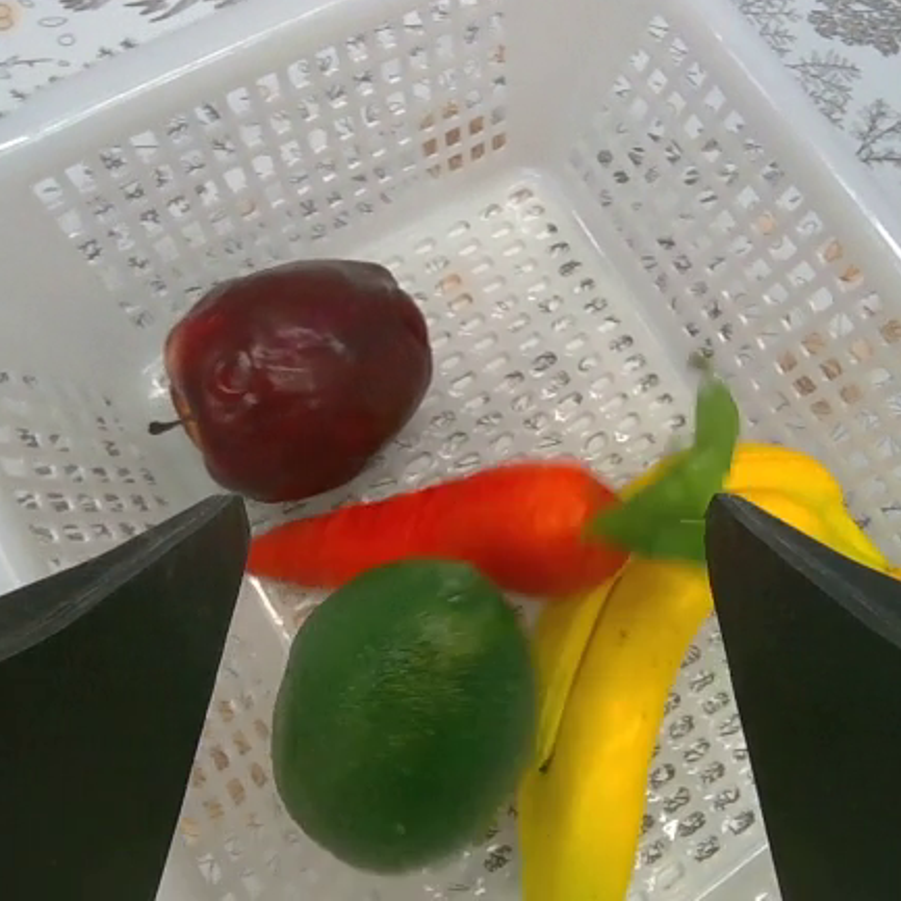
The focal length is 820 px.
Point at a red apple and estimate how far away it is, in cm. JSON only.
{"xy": [298, 365], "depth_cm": 24.3}
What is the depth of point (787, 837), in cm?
11.0
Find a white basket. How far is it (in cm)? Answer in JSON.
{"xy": [515, 105], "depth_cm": 31.5}
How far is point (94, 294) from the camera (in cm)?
27.1
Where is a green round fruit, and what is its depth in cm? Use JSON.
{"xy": [404, 718], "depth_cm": 19.1}
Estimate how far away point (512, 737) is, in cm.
20.5
